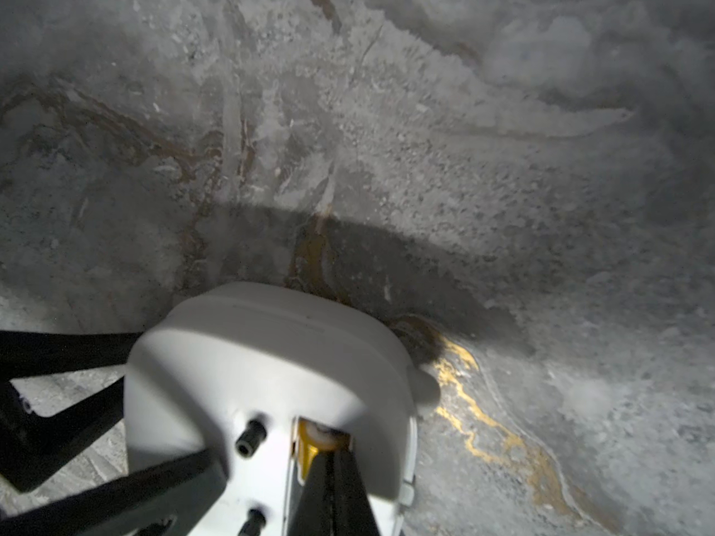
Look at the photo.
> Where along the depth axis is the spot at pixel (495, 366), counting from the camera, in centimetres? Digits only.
12.0
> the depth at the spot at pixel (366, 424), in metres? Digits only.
0.092
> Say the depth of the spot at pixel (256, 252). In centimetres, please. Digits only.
13.1
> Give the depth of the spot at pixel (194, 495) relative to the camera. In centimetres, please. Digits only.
10.1
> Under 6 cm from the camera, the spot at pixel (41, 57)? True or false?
false
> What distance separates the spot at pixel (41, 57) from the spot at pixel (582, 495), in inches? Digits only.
9.4
